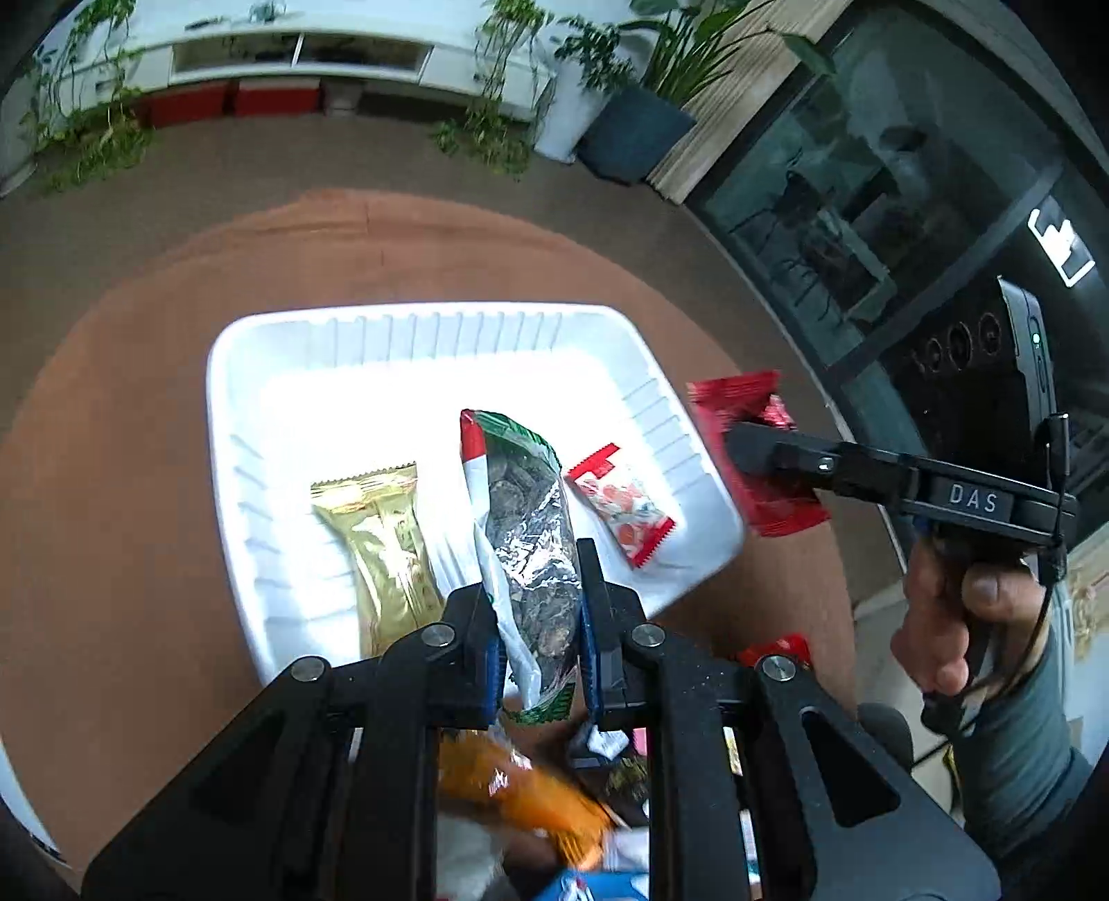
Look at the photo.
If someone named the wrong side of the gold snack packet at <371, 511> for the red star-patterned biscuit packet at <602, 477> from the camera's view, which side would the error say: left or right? Left.
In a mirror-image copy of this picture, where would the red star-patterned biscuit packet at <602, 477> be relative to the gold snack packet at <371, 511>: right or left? Left.
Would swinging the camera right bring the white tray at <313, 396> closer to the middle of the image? No.
